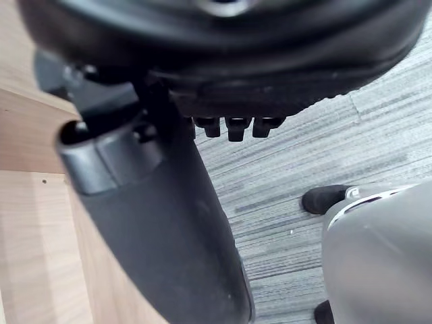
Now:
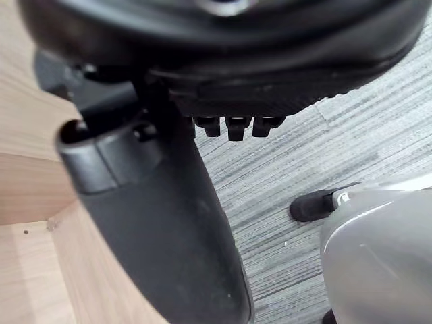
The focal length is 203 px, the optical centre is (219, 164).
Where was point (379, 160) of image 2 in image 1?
[406, 163]
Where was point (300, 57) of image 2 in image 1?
on the gripper
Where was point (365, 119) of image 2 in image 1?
[401, 117]
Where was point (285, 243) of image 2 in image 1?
[291, 231]
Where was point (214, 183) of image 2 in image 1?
[229, 163]
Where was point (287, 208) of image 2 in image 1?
[299, 197]
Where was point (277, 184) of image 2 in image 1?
[293, 172]
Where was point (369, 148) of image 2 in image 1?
[398, 149]
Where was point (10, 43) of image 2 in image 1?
out of view
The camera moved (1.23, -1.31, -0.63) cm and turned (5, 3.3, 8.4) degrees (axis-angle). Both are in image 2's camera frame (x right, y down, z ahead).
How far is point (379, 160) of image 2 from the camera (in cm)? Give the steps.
Same point in image 1: (406, 163)
Lens distortion: small
Corrected for the turn = (406, 163) rotated by (-5, -3.3, -8.4) degrees = (384, 155)
Shift in x = 384 - 379 = 5 px, too small to triangulate
Estimated depth ≈ 50.6 cm
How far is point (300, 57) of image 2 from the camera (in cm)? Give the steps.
Same point in image 1: it moves with the camera, so can't triangulate
Estimated depth ≈ 4.8 cm
